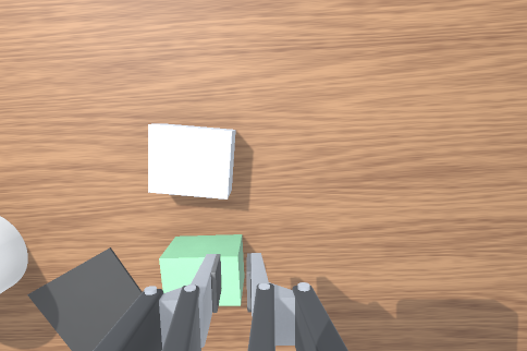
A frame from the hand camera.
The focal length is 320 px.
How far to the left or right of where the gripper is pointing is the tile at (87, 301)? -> The side offset from the fingertips to the tile at (87, 301) works out to 5.8 inches to the left.
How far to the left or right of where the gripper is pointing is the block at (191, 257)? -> The side offset from the fingertips to the block at (191, 257) works out to 1.4 inches to the left.
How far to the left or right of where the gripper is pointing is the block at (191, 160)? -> The side offset from the fingertips to the block at (191, 160) works out to 1.4 inches to the left.
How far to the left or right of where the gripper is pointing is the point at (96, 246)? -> The side offset from the fingertips to the point at (96, 246) works out to 5.2 inches to the left.
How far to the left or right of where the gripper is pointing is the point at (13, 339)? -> The side offset from the fingertips to the point at (13, 339) works out to 9.0 inches to the left.
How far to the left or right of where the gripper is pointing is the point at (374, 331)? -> The side offset from the fingertips to the point at (374, 331) works out to 5.0 inches to the right.
